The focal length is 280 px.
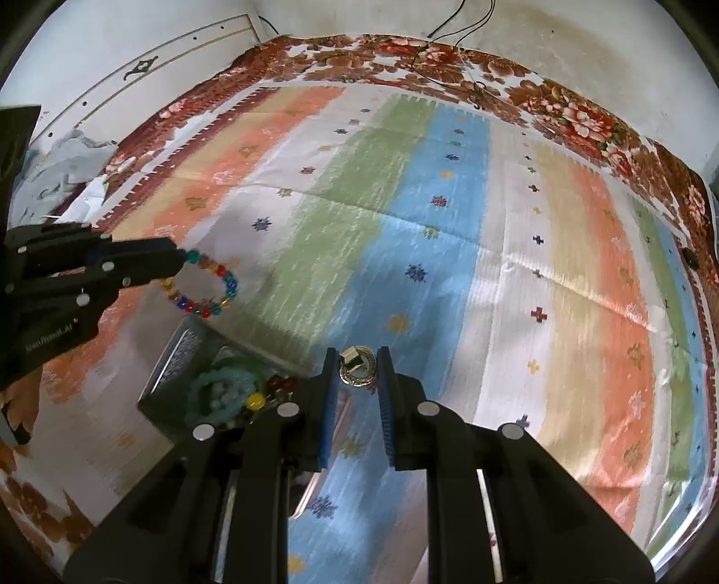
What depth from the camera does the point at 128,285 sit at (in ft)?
0.348

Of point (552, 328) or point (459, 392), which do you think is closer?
point (459, 392)

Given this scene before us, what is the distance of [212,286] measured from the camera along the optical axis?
27.4cm

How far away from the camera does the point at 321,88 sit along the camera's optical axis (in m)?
0.550

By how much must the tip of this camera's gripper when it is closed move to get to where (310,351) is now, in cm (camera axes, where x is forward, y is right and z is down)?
(11.4, -4.6, 1.8)

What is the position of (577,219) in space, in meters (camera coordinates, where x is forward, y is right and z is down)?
(0.335, 0.354, -0.117)

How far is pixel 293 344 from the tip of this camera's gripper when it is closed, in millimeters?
133

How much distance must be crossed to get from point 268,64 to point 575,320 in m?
1.080

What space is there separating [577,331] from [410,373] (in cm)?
21.0

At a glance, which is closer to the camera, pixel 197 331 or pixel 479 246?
pixel 197 331

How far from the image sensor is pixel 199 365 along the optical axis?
0.211 meters

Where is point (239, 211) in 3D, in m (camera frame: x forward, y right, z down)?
(0.331, -0.158, -0.104)

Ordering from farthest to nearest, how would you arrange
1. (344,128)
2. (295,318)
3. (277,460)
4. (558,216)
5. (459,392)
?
(344,128)
(558,216)
(295,318)
(459,392)
(277,460)

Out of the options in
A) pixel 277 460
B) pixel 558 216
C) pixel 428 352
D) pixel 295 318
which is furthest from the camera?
pixel 558 216

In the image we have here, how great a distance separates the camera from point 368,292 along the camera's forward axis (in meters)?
0.273

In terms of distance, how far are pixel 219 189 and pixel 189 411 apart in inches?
12.20

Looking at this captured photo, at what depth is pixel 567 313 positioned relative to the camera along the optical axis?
25.5 centimetres

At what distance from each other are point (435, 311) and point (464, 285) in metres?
0.045

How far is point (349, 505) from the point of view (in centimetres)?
16.9

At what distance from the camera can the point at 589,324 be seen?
0.247 meters

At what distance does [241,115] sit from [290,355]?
0.567 meters

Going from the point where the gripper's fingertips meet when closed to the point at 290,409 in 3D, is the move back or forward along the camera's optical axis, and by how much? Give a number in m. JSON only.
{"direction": "back", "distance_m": 0.051}

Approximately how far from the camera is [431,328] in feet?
0.825

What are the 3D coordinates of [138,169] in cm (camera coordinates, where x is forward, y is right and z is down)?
(41.1, -48.1, -26.5)

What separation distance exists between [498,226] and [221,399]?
36.5cm

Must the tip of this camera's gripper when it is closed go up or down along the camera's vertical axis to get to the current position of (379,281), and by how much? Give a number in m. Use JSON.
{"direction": "up", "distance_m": 0.045}
